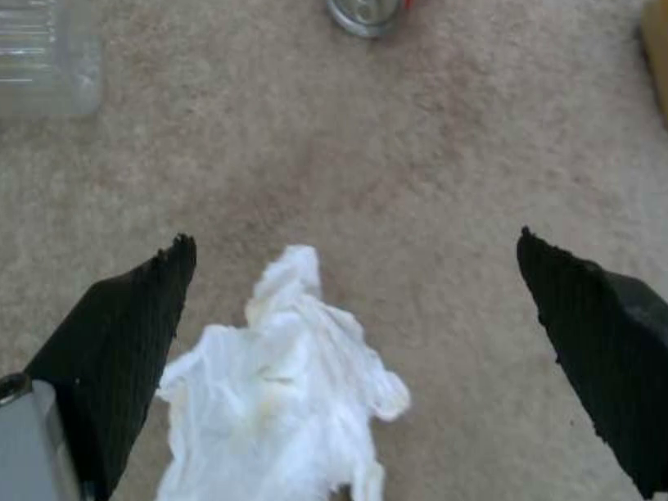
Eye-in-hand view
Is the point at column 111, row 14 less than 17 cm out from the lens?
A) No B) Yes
A
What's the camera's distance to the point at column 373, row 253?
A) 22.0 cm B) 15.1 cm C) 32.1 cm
A
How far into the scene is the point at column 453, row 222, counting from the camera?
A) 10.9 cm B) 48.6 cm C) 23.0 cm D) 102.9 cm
C
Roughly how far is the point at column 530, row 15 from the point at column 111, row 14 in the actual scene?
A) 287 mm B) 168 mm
A
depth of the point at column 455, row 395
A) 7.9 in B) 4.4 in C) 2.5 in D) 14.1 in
A
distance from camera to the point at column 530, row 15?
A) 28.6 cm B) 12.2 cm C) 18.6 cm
A
